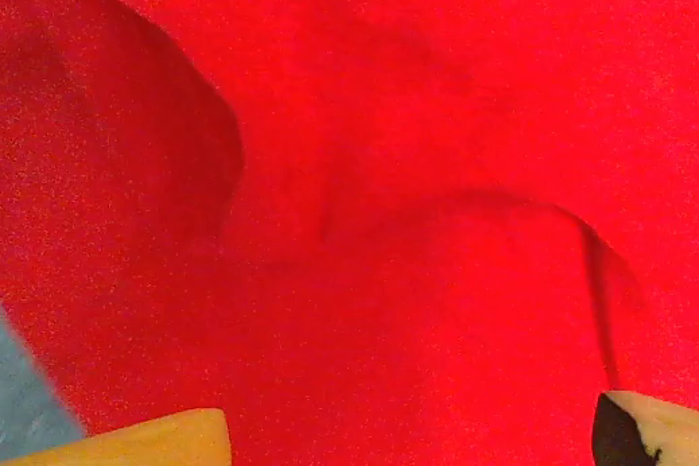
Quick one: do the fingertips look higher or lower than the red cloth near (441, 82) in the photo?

lower

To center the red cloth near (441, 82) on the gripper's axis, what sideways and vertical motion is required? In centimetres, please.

0.7 cm to the right / 4.7 cm up

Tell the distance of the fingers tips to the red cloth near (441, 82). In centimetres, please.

7.7 cm

